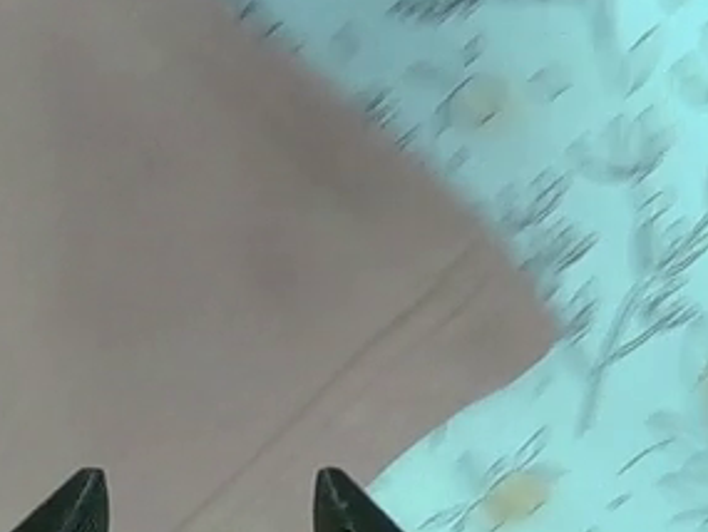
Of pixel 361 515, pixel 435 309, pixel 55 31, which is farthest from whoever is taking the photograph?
pixel 435 309

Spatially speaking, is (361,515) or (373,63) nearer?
(361,515)

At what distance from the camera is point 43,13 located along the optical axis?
0.184 metres

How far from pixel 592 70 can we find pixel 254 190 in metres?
0.069

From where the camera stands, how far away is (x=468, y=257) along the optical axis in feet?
0.689

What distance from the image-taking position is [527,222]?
8.20 inches

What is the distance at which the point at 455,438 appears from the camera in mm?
227

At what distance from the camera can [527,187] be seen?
205 millimetres

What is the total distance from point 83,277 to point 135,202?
0.021 meters

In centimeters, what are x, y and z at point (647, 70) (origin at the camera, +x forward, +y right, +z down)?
(19.8, 5.5, -3.6)

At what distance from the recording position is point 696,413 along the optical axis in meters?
0.229

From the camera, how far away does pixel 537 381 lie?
0.730 ft

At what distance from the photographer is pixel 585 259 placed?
8.36 inches

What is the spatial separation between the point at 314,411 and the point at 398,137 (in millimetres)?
65

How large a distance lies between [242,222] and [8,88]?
0.054 m

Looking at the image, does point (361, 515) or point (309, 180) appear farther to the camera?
point (309, 180)

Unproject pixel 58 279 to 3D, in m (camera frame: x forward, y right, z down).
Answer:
(0.205, -0.064, 0.003)

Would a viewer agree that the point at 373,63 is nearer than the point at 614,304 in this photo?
Yes

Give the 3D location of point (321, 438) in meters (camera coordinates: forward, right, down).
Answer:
(0.224, -0.008, 0.040)

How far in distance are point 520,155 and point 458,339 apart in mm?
42

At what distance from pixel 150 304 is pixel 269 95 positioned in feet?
0.169

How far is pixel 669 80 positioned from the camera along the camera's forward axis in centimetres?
19.9

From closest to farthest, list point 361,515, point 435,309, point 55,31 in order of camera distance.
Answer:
point 361,515 < point 55,31 < point 435,309
